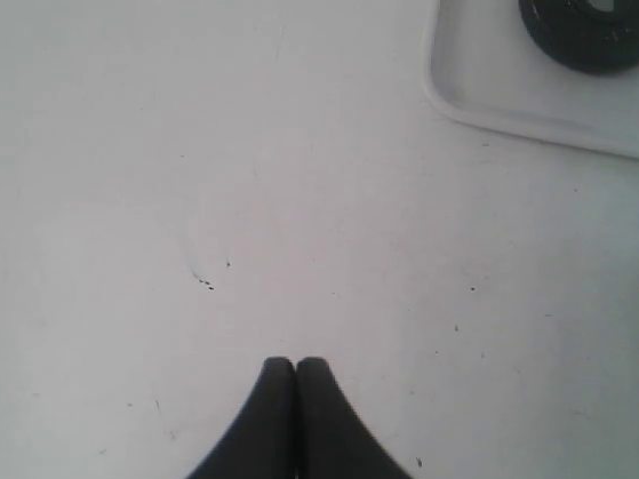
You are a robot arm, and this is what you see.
Input: Point to the tray, then give the depth in m.
Output: (x=495, y=97), 0.341 meters
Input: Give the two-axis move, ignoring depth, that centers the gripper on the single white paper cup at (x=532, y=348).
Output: Can't see any single white paper cup.
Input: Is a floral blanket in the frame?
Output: No.
